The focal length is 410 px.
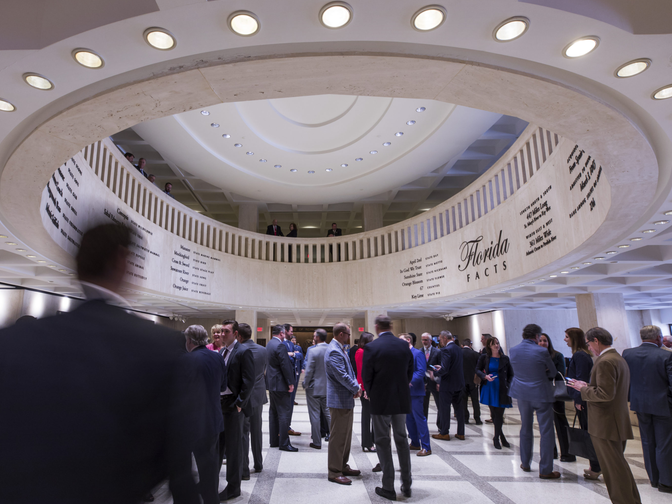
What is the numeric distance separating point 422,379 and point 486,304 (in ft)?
31.1

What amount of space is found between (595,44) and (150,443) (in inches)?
115

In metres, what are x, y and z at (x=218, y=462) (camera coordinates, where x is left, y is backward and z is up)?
(1.09, -3.73, -1.94)

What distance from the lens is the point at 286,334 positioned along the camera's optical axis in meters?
7.91

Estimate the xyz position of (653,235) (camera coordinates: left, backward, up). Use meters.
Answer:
(-4.52, -6.21, 0.23)

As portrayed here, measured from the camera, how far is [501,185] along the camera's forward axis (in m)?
8.91

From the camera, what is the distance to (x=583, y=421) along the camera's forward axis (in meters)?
5.19

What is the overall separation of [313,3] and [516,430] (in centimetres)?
718

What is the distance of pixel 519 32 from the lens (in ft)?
7.80

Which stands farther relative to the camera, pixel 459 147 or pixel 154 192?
pixel 459 147

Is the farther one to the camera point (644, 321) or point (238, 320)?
point (644, 321)

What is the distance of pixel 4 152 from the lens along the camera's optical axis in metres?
3.54

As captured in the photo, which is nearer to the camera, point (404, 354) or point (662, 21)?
point (662, 21)

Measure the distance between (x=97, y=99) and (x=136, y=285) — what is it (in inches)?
243

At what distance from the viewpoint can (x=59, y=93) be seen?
2705mm

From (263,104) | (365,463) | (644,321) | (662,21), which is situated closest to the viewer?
(662,21)

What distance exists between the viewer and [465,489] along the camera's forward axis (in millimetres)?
4123

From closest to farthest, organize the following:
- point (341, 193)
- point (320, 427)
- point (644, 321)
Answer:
1. point (320, 427)
2. point (341, 193)
3. point (644, 321)

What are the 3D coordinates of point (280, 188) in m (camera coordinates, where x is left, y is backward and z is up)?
(1.74, -12.58, 1.95)

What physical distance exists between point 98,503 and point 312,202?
13375 mm

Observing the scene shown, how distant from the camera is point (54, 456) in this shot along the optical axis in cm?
81

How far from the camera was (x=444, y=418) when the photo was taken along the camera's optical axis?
6.37m

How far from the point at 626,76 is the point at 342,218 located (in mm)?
14900
